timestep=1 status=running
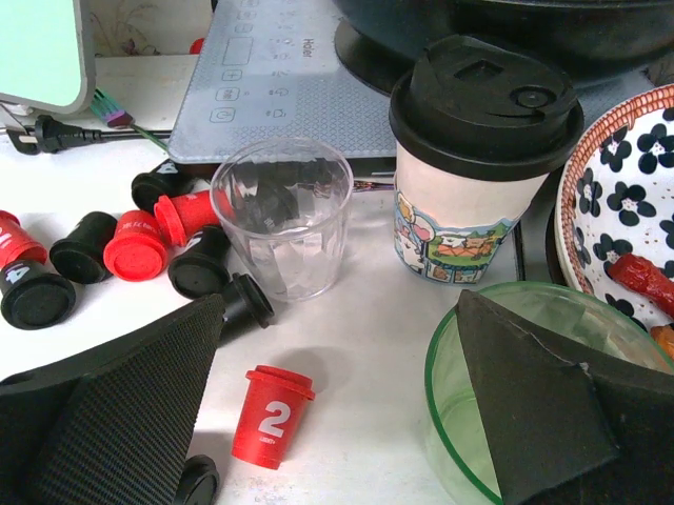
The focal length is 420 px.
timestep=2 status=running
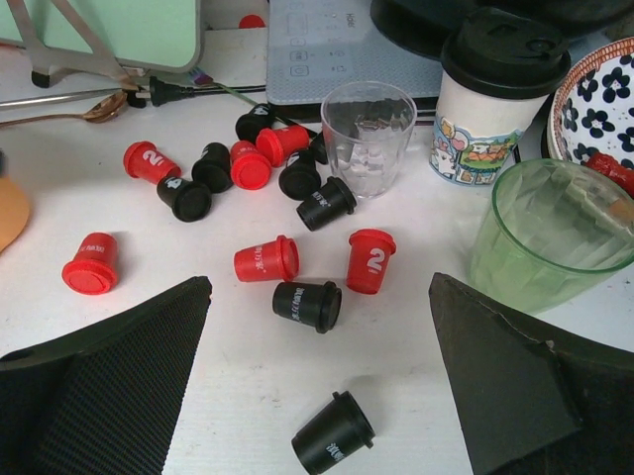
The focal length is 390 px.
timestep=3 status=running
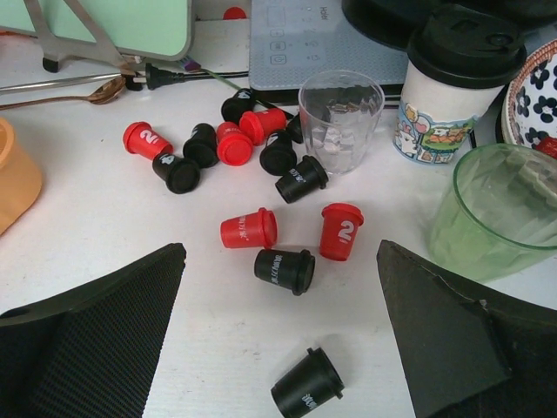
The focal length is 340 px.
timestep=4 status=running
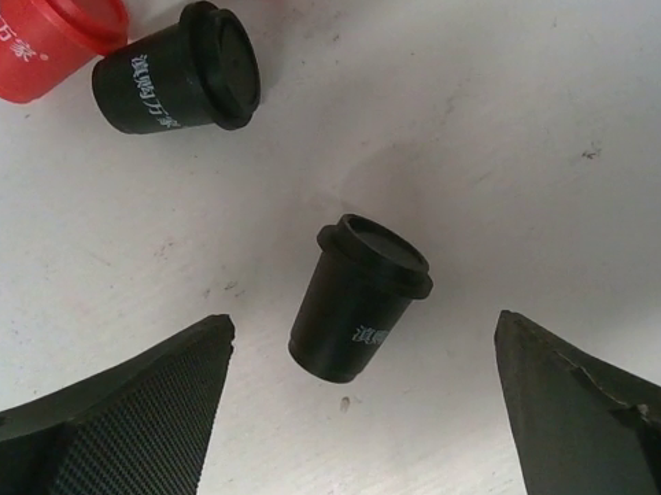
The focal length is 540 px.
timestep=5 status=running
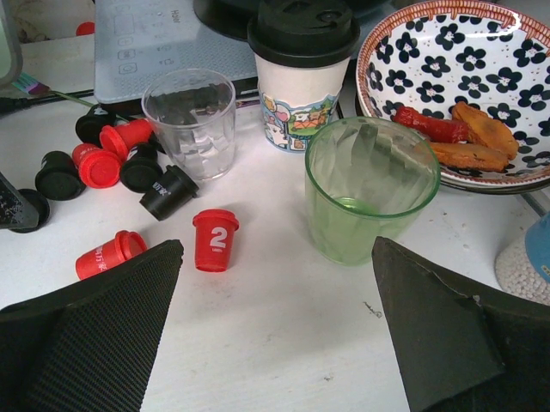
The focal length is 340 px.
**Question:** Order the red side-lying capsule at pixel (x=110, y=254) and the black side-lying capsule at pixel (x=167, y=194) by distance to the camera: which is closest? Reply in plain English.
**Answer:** The red side-lying capsule is nearer the lens.

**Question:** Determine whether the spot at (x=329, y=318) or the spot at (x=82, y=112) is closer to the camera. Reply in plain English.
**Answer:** The spot at (x=329, y=318) is in front.

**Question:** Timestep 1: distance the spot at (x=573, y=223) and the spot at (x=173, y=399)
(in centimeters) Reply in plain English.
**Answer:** Looks like 20.6 centimetres.

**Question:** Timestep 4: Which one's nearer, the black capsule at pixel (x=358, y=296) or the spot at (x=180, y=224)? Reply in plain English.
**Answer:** The black capsule at pixel (x=358, y=296) is closer.

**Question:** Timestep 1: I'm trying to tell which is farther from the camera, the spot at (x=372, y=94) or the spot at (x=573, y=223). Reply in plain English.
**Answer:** That's the spot at (x=372, y=94).

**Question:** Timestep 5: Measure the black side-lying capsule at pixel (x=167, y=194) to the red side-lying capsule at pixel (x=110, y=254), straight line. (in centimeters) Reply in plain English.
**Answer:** Looks like 6.5 centimetres.

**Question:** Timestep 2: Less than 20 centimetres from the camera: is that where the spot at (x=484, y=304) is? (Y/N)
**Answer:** Y.

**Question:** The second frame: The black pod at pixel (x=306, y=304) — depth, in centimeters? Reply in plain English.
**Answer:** Maybe 26.2 centimetres.

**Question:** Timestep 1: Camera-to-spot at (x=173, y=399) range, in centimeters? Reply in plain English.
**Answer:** 11.0 centimetres.

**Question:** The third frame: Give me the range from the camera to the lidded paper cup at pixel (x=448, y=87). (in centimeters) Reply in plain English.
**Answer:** Roughly 26.5 centimetres.

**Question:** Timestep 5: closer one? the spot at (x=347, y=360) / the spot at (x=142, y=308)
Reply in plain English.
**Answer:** The spot at (x=142, y=308), by the look of it.

